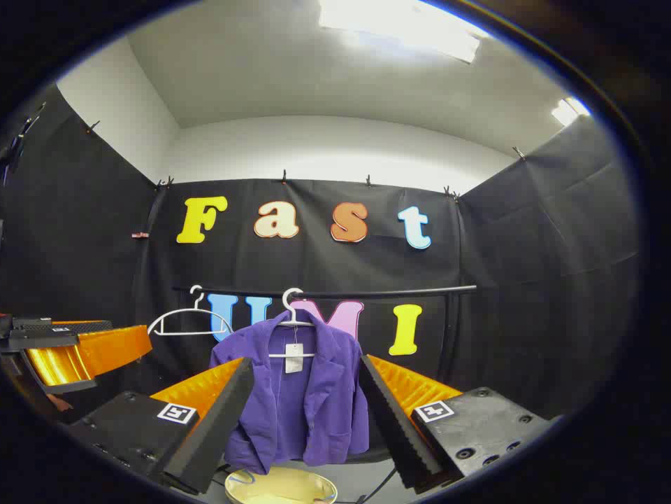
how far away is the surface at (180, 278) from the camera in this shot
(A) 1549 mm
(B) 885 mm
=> (B) 885 mm
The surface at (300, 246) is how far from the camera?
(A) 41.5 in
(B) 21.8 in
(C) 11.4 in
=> (A) 41.5 in
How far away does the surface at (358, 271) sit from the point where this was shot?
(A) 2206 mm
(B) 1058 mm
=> (B) 1058 mm
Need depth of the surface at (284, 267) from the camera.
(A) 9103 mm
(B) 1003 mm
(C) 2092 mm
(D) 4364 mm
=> (B) 1003 mm
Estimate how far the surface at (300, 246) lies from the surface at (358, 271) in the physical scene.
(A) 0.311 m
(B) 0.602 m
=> (A) 0.311 m
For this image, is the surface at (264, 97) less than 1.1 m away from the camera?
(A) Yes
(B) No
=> (B) No
